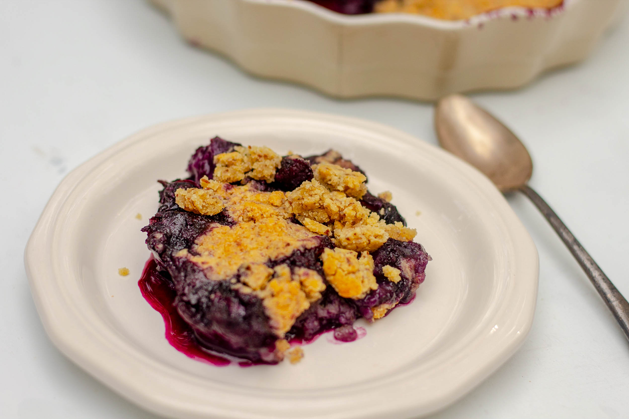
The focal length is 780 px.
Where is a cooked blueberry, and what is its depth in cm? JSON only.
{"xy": [292, 173], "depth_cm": 27.6}
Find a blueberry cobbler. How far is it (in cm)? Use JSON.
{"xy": [275, 252], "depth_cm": 25.1}
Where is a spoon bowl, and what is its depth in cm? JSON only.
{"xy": [482, 141], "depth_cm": 34.3}
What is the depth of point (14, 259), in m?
0.290
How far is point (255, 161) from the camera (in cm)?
28.2
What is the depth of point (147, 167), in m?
0.303
